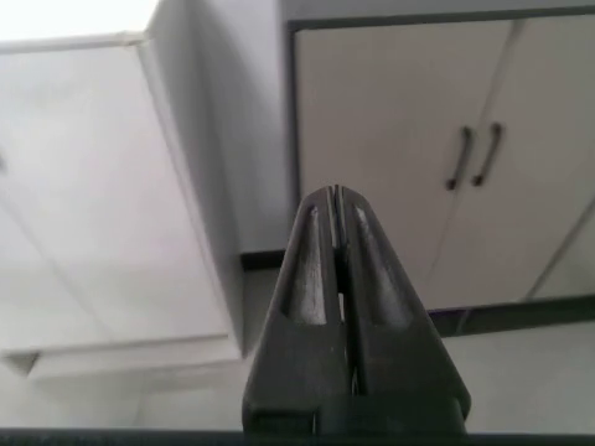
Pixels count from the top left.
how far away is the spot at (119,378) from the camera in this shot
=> about 41.1 in
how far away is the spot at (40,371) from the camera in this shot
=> about 41.3 in
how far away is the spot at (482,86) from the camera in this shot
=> about 24.0 in
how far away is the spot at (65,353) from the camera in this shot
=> about 42.5 in
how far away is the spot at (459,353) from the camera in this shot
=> about 43.4 in
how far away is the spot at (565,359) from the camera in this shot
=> about 43.8 in
